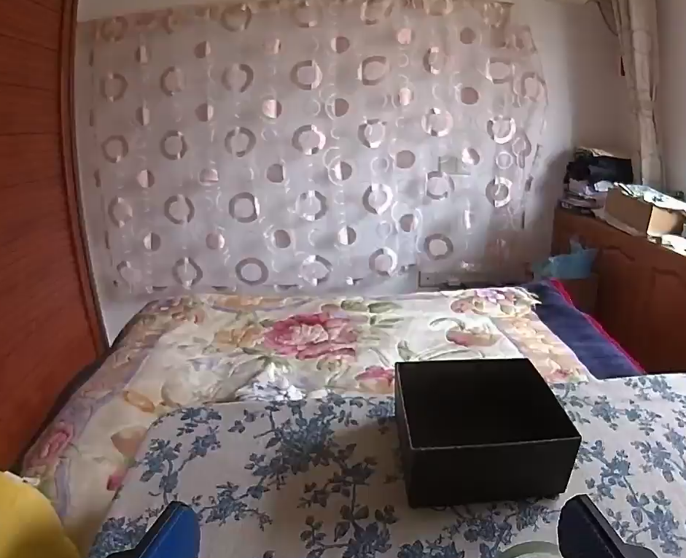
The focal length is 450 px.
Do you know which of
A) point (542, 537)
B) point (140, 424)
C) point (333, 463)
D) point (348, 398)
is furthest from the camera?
point (140, 424)

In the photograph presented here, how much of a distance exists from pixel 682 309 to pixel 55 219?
206.8 centimetres

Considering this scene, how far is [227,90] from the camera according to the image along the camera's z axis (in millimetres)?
1961

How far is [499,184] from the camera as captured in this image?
216.3cm

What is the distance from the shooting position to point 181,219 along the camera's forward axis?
2.112 m

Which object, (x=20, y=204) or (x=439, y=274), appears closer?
(x=20, y=204)

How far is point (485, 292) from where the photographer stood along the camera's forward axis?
1540mm

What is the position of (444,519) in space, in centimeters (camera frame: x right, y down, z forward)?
(7.1, 16.8, 27.8)

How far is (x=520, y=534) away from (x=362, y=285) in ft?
6.684

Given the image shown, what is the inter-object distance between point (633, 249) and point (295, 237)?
5.089 feet

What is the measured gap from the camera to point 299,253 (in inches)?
87.30

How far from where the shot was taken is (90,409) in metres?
0.792

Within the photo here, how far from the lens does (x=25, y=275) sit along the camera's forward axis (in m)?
0.899

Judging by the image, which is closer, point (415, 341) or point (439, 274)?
point (415, 341)

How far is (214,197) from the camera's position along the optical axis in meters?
2.101

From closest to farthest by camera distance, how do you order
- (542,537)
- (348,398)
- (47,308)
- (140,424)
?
(542,537) → (348,398) → (140,424) → (47,308)

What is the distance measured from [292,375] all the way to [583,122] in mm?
2101

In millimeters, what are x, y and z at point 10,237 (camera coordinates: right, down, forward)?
(-770, -145, 837)

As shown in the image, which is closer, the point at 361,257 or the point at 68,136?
the point at 68,136

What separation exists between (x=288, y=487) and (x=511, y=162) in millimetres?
2164

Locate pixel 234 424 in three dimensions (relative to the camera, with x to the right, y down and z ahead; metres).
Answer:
(-0.106, 0.136, 0.406)

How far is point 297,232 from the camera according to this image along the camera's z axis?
7.167 feet

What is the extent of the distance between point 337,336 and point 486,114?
4.811 feet
